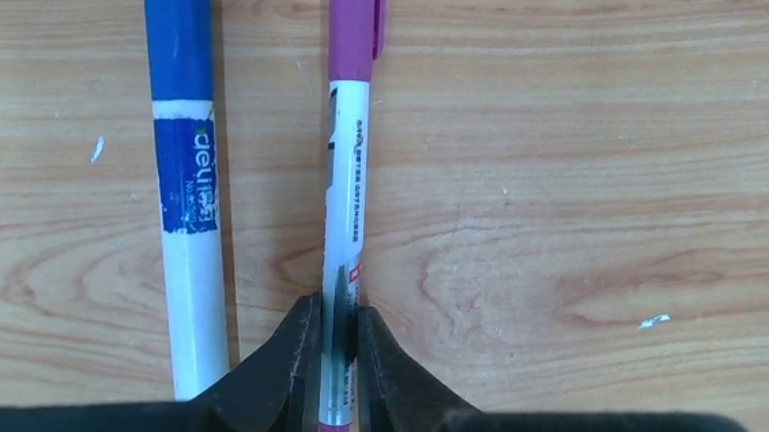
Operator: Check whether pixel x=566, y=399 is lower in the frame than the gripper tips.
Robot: Yes.
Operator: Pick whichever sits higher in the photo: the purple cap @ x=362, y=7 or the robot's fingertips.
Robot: The purple cap @ x=362, y=7 is higher in the photo.
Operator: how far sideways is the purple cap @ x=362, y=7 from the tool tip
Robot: Around 5 millimeters to the right.
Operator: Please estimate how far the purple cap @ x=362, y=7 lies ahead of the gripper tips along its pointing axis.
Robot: Around 45 millimeters forward.
